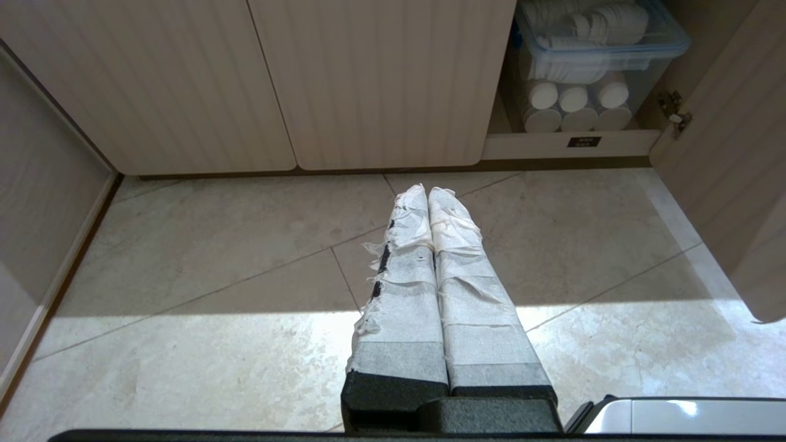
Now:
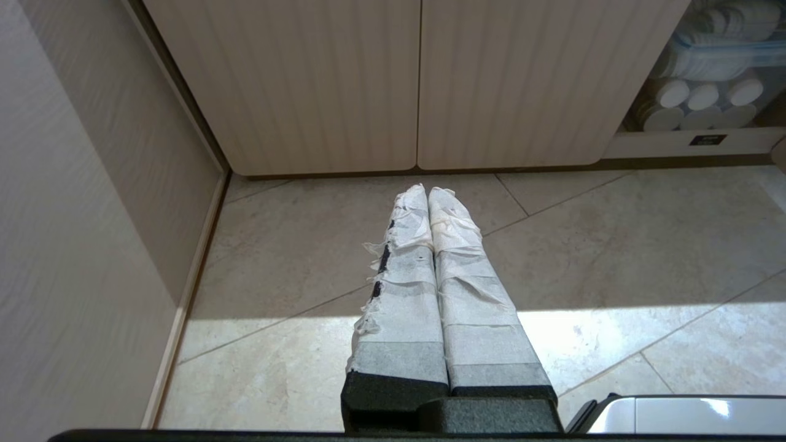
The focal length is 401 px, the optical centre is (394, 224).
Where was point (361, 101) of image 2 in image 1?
[221, 102]
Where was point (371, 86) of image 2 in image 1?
[226, 87]
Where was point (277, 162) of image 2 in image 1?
[159, 162]
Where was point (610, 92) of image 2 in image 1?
[467, 93]
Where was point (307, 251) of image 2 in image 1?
[184, 250]
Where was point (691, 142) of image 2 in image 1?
[569, 144]
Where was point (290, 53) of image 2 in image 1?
[134, 54]
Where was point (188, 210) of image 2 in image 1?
[59, 208]
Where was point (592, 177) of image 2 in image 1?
[479, 178]
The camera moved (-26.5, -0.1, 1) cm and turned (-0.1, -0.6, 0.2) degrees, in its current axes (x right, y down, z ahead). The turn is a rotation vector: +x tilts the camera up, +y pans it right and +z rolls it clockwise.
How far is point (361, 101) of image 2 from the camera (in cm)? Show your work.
In image 1: (221, 102)
Lens distortion: small
Without the rotation = (221, 102) rotated by (0.1, 0.6, -0.2) degrees = (225, 102)
Disparity in x = 225 - 361 = -136 px
Pixels from centre = 225 - 394 = -169 px
Depth = (focal length * move right - pixels from centre * move ahead) / disparity = (401 * (-26.5) - (-169) * 1) / (-136) = (-10626.5 - (-169)) / (-136) = -10457.5 / (-136) = 76.9 cm
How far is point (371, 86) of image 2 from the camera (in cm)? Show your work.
In image 1: (226, 87)
Lens distortion: small
Without the rotation = (226, 87) rotated by (0.1, 0.6, -0.2) degrees = (230, 87)
Disparity in x = 230 - 371 = -141 px
Pixels from centre = 230 - 394 = -164 px
Depth = (focal length * move right - pixels from centre * move ahead) / disparity = (401 * (-26.5) - (-164) * 1) / (-141) = (-10626.5 - (-164)) / (-141) = -10462.5 / (-141) = 74.2 cm
